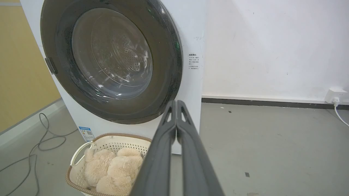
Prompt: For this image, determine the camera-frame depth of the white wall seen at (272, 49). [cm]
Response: Somewhere near 75.6 cm.

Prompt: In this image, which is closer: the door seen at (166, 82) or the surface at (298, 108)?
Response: Pretty sure it's the door seen at (166, 82).

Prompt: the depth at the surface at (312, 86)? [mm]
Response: I'd say 819 mm.

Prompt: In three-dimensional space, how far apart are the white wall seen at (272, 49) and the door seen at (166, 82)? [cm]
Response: ~72.7 cm

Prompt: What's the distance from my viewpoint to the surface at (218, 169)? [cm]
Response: Around 58.0 cm.

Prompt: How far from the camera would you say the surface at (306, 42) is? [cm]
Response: Somewhere near 70.6 cm.

